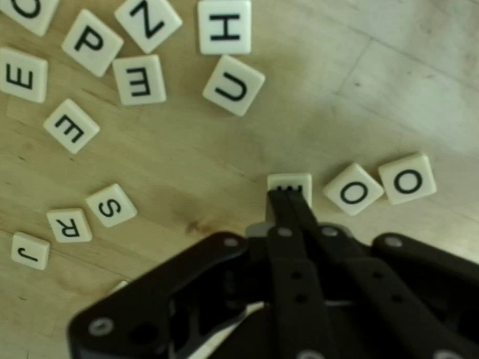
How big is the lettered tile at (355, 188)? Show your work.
Real size ≈ 1.9 cm
Endpoints: (337, 205), (370, 176)
Size in the image = √((370 - 337)² + (205 - 176)²) = 44 px
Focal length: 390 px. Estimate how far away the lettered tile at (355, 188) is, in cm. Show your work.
Distance from the camera = focal length · real size / size in the image = 390 · 1.9 / 44 = 16.8 cm
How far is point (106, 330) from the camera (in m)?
0.084
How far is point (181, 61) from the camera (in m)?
0.152
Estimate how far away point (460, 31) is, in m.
0.135
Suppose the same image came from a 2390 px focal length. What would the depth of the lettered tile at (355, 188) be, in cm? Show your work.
Distance from the camera = focal length · real size / size in the image = 2390 · 1.9 / 44 = 103.2 cm
